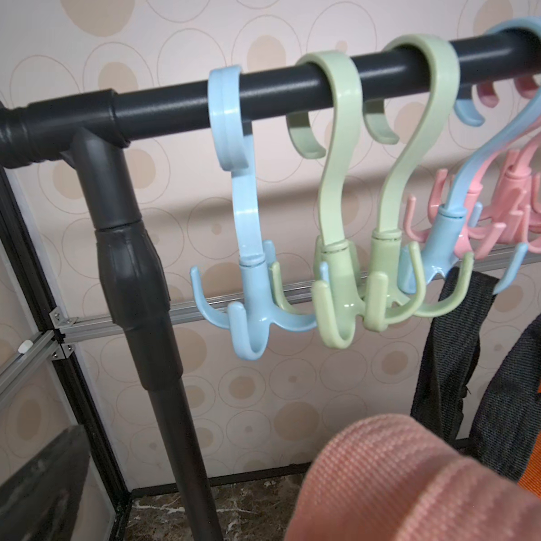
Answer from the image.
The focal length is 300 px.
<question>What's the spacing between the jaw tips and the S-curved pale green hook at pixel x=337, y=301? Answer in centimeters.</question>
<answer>8.5 cm, roughly.</answer>
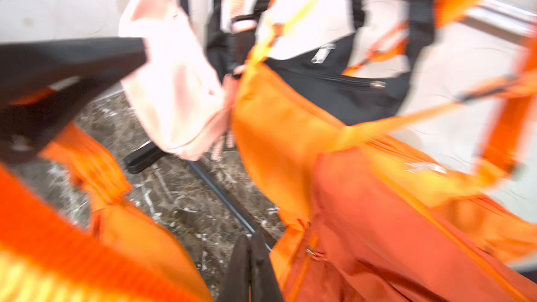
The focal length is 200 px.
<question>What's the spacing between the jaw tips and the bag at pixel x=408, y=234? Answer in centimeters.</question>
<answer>21.9 cm, roughly.</answer>
